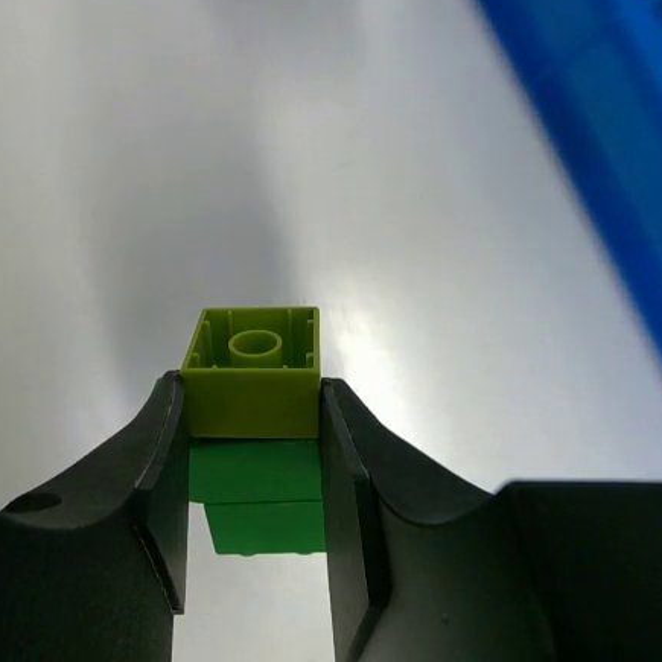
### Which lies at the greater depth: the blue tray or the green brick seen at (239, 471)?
The blue tray

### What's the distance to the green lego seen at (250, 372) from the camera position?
5.2 inches

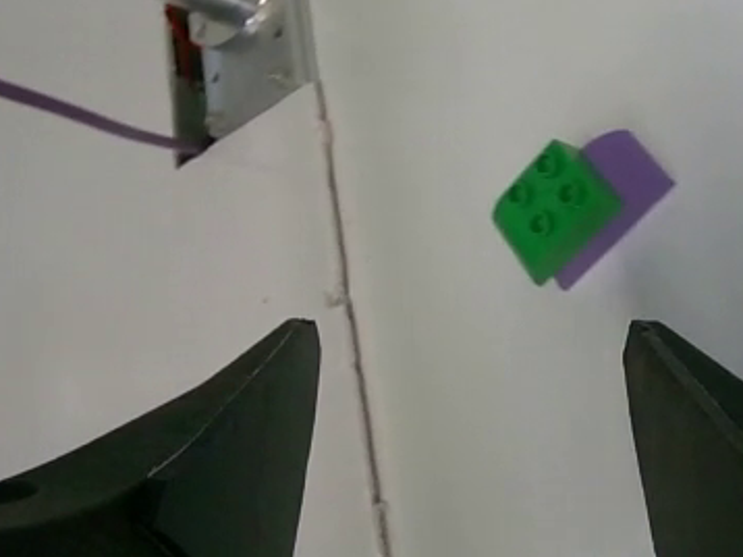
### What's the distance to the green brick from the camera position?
11.7 inches

